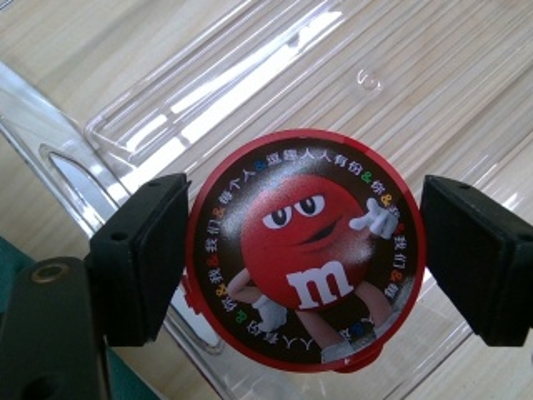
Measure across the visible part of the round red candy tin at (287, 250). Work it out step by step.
True size ≈ 5.7 cm
Edge pixels: (187, 250), (423, 250)
Apparent size = 423 − 187 = 236 px
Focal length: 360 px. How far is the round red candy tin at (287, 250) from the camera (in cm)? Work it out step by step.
Depth = focal length × true size ÷ apparent size = 360 × 5.7 ÷ 236 = 8.7 cm
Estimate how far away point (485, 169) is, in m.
0.184
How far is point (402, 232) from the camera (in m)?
0.088
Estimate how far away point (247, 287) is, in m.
0.085
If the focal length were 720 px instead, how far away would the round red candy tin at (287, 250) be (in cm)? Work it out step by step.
Depth = focal length × true size ÷ apparent size = 720 × 5.7 ÷ 236 = 17.4 cm
